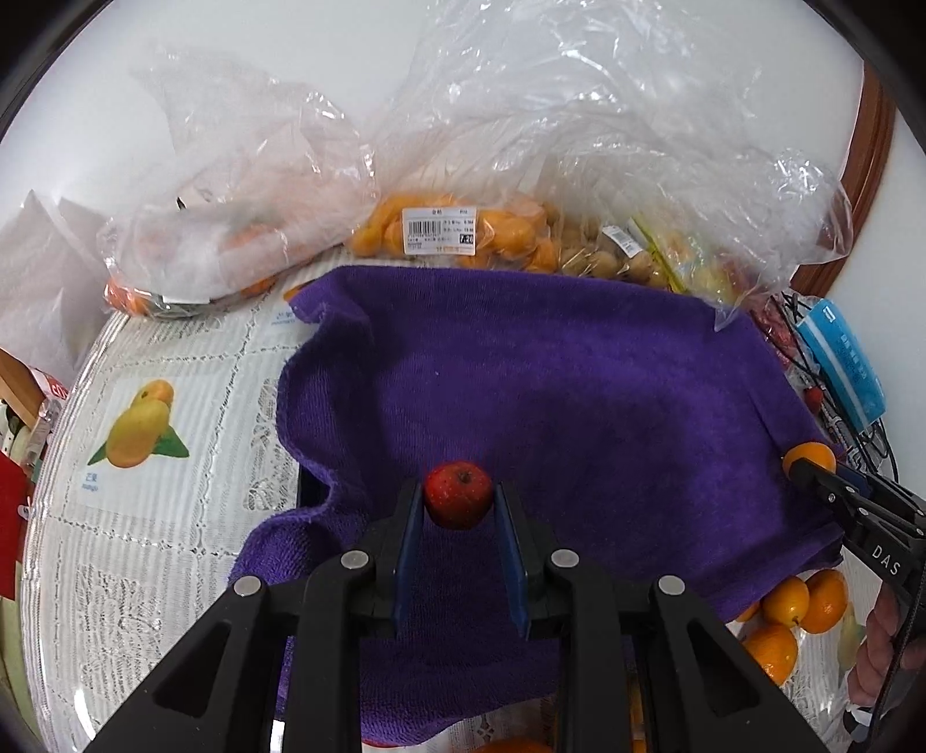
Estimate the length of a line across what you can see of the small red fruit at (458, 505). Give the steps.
Real size ≈ 2.5 cm
Opposite edges: (458, 461), (458, 530)
Size in pixels = 530 - 461 = 69 px
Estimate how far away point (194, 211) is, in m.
0.143
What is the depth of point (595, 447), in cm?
17.5
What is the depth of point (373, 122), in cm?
12.1
